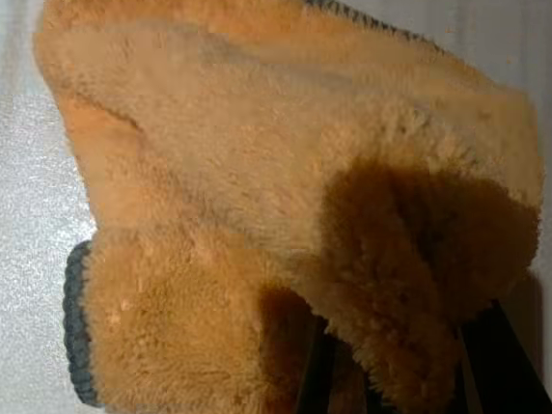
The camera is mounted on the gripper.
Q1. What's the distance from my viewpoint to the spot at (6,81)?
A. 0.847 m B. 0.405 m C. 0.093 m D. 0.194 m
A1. D

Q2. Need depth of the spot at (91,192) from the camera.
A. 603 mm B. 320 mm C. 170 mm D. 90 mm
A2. C

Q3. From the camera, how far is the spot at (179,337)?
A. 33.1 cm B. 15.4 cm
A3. B

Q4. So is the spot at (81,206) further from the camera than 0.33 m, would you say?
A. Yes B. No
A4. B

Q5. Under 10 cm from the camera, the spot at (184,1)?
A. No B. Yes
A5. A

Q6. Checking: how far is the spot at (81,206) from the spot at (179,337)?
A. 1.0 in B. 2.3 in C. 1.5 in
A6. B

